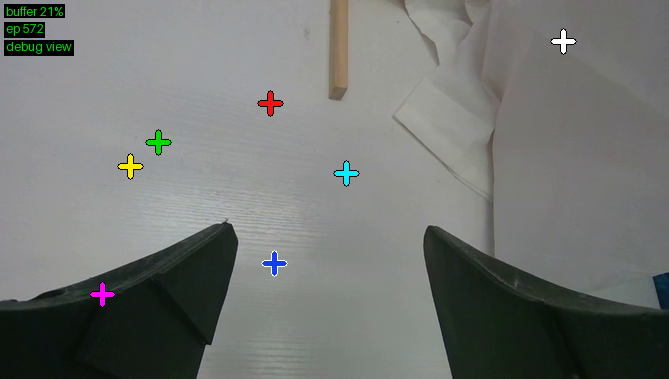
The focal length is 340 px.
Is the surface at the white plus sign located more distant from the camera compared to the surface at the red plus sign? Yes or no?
No
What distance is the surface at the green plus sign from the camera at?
27.5 centimetres
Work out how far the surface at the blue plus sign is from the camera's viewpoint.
28.3 centimetres
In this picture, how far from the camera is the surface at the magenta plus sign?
7.2 centimetres
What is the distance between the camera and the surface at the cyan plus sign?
31.6 centimetres
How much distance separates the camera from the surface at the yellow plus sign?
26.6 centimetres
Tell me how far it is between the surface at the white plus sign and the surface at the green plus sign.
31.0 centimetres
